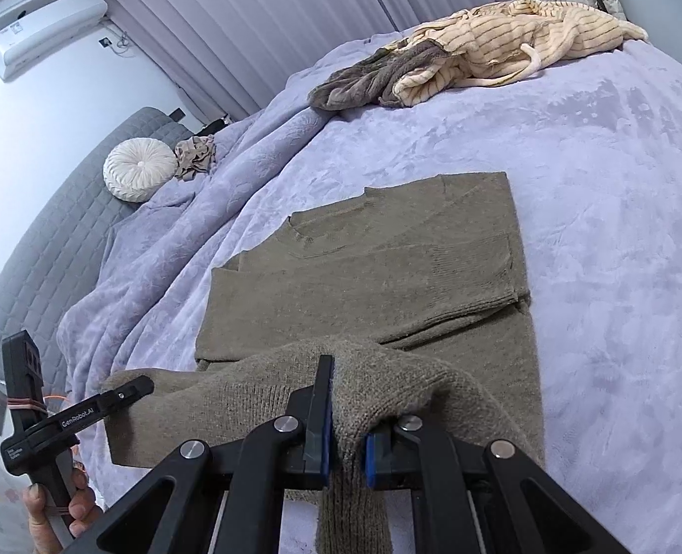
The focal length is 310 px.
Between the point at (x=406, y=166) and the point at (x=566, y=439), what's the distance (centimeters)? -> 37.4 centimeters
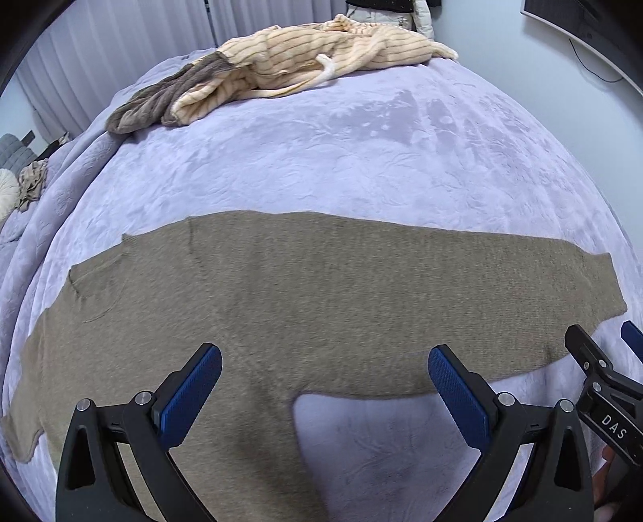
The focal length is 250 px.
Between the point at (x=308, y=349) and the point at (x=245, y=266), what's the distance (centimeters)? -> 8.4 centimeters
